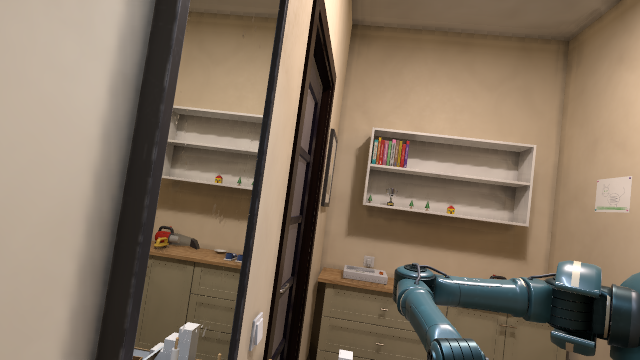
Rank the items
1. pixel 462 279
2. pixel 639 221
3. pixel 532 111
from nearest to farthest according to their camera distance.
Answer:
pixel 462 279
pixel 639 221
pixel 532 111

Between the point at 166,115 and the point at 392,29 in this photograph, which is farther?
the point at 392,29

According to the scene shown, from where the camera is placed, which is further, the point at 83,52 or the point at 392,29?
the point at 392,29

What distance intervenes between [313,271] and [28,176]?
2.29 metres

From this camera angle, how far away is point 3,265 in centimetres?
24.9

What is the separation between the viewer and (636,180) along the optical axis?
6.567 ft

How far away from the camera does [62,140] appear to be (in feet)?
0.93

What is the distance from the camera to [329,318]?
8.233 feet

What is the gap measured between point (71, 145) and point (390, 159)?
258.3 cm

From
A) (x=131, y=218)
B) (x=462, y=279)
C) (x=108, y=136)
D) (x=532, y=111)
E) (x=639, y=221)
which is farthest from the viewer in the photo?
(x=532, y=111)

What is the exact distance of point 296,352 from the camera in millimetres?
2029

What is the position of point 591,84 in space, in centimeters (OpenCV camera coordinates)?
(191.4, -67.3, 252.5)

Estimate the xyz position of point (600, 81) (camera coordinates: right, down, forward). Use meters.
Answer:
(1.903, -0.668, 2.429)

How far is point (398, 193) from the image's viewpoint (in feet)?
9.59

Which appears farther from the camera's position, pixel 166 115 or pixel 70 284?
pixel 166 115

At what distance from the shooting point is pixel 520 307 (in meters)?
0.73

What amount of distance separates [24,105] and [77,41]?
7.1 centimetres

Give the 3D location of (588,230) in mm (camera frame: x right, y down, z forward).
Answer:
(1767, 332, 2357)

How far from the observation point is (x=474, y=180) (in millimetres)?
2769

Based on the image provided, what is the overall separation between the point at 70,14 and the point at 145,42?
0.10m

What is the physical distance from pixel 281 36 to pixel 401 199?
7.601 ft

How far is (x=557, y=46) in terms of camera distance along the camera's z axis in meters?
2.90

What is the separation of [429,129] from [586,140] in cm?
106.8
